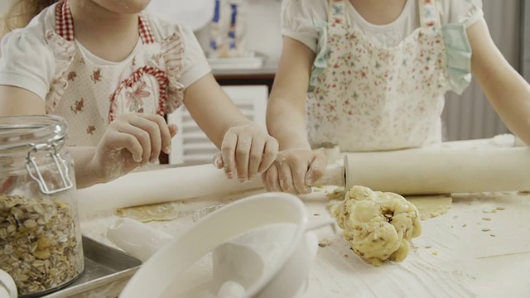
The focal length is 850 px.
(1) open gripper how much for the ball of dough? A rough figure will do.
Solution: 8 centimetres
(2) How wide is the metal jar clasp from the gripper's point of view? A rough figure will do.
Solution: 3 centimetres
